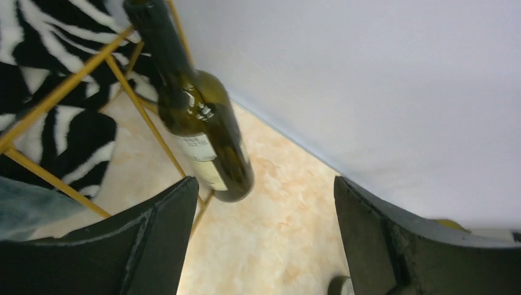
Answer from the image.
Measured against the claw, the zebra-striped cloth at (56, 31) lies left.
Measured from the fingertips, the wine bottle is 132 mm away.
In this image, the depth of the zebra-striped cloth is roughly 298 mm.
